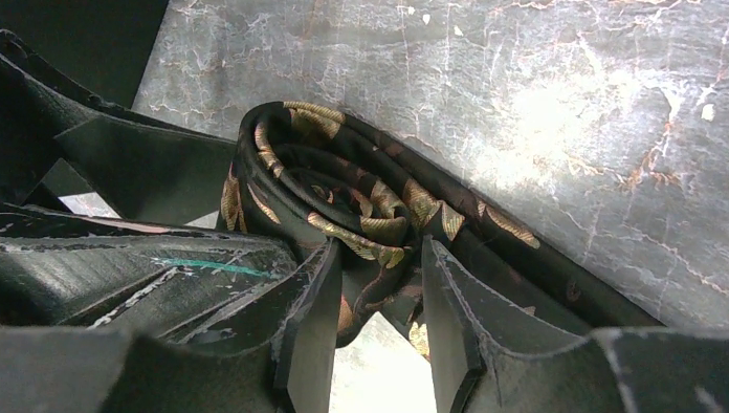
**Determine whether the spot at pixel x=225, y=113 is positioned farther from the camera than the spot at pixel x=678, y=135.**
yes

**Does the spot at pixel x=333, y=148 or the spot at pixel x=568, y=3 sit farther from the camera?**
the spot at pixel x=333, y=148

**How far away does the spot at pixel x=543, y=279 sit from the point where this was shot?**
14.1 centimeters

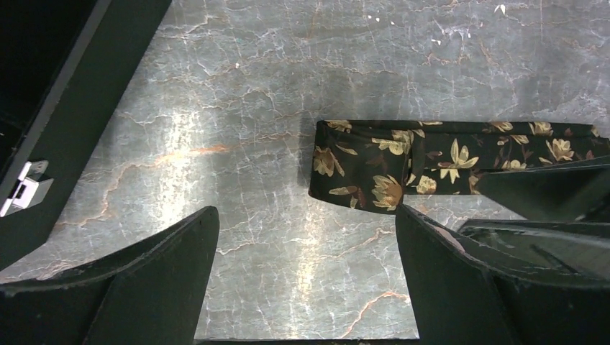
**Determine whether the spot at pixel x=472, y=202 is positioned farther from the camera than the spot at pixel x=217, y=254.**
yes

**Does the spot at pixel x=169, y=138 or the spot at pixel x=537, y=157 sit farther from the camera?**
the spot at pixel x=537, y=157

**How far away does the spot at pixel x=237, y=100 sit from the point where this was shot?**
24.1 centimeters

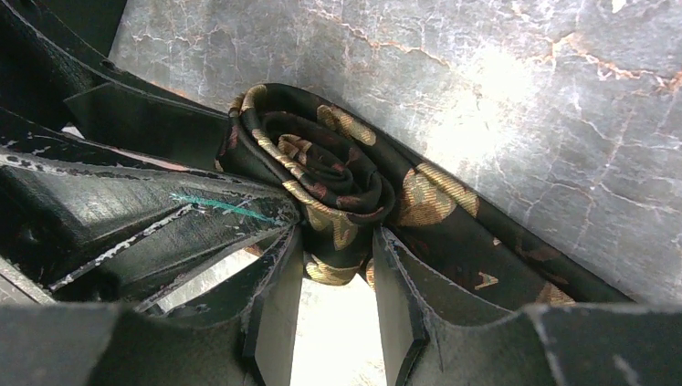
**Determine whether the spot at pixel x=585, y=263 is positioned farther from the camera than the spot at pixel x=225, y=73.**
no

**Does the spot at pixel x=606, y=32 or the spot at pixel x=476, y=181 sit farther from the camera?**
the spot at pixel x=476, y=181

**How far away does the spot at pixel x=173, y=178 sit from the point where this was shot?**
12.1 centimeters

